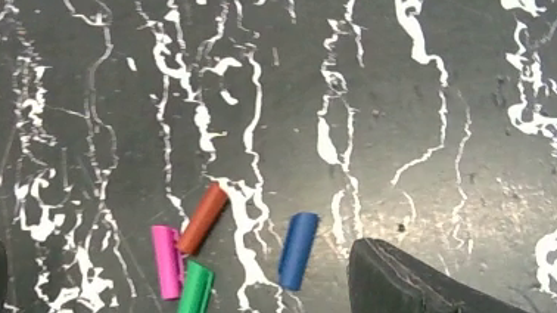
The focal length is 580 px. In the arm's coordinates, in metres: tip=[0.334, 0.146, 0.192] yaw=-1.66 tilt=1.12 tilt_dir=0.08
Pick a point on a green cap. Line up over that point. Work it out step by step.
Green cap: pixel (199, 279)
Going straight down, the gripper lands at: (293, 277)
Gap right in the picture ~ -0.051 m
Gap up in the picture ~ -0.001 m
Picture right, in the arm's axes = (cos(yaw), sin(yaw)) = (cos(-1.66), sin(-1.66)) = (-0.089, -0.996)
Picture up, in the arm's axes = (-sin(yaw), cos(yaw)) = (0.996, -0.089)
Move = gap right * picture right + gap up * picture up = -0.051 * (-0.089, -0.996) + (-0.001) * (0.996, -0.089) = (0.004, 0.051) m
Target = tip + move = (0.334, 0.146) + (0.004, 0.051) = (0.338, 0.197) m
Length of the move = sqrt(0.004**2 + 0.051**2) = 0.051 m
Lined up before the move (within 0.02 m)? 0.051 >= 0.02, so no
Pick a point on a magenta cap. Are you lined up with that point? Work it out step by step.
Magenta cap: pixel (164, 235)
Going straight down, the gripper lands at: (293, 277)
Gap right in the picture ~ -0.071 m
Gap up in the picture ~ 0.025 m
Picture right, in the arm's axes = (cos(yaw), sin(yaw)) = (cos(-1.66), sin(-1.66)) = (-0.089, -0.996)
Picture up, in the arm's axes = (-sin(yaw), cos(yaw)) = (0.996, -0.089)
Move = gap right * picture right + gap up * picture up = -0.071 * (-0.089, -0.996) + 0.025 * (0.996, -0.089) = (0.031, 0.068) m
Target = tip + move = (0.334, 0.146) + (0.031, 0.068) = (0.365, 0.214) m
Length of the move = sqrt(0.031**2 + 0.068**2) = 0.075 m
Lined up (within 0.02 m)? 0.075 >= 0.02, so no
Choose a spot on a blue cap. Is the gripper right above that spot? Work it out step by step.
Blue cap: pixel (304, 222)
Going straight down, the gripper lands at: (293, 277)
Gap right in the picture ~ 0.007 m
Gap up in the picture ~ 0.029 m
Picture right, in the arm's axes = (cos(yaw), sin(yaw)) = (cos(-1.66), sin(-1.66)) = (-0.089, -0.996)
Picture up, in the arm's axes = (-sin(yaw), cos(yaw)) = (0.996, -0.089)
Move = gap right * picture right + gap up * picture up = 0.007 * (-0.089, -0.996) + 0.029 * (0.996, -0.089) = (0.028, -0.010) m
Target = tip + move = (0.334, 0.146) + (0.028, -0.010) = (0.362, 0.136) m
Length of the move = sqrt(0.028**2 + (-0.010)**2) = 0.030 m
Lined up (within 0.02 m)? 0.030 >= 0.02, so no
